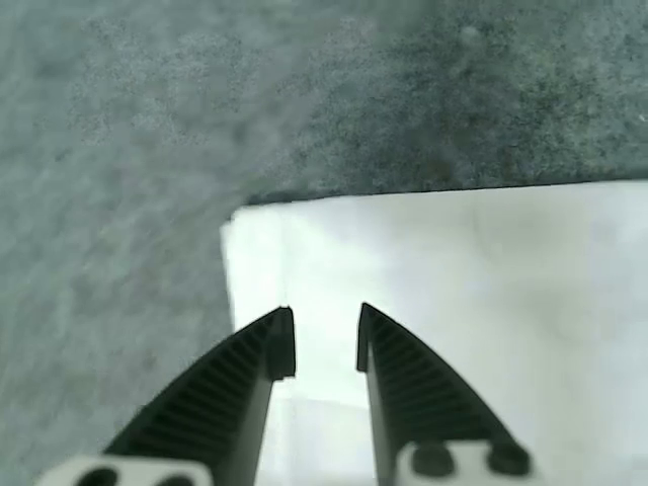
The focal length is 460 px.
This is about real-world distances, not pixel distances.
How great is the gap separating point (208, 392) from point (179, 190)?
0.388 feet

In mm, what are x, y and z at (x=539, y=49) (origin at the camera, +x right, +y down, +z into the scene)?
(86, -77, 182)

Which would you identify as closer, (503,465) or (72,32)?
(503,465)

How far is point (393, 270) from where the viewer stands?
0.638 ft

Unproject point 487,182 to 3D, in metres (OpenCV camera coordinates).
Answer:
(0.068, -0.025, 0.189)

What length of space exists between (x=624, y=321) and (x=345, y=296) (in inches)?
4.60

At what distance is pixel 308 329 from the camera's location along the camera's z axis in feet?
0.653

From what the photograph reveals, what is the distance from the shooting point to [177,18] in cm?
18.7

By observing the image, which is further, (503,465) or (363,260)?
(363,260)

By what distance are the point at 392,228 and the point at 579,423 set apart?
11.8 centimetres

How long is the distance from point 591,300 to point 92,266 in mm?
214

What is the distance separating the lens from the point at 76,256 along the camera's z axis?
20.0cm

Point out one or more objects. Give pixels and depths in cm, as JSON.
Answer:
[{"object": "long white cloth shirt", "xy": [455, 285], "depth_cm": 19.4}]

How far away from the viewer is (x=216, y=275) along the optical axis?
0.650 ft

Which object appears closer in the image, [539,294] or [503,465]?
[503,465]

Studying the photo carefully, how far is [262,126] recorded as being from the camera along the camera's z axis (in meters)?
0.190

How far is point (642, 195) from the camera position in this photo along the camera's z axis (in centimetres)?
18.6

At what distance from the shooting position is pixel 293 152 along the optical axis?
0.627 feet
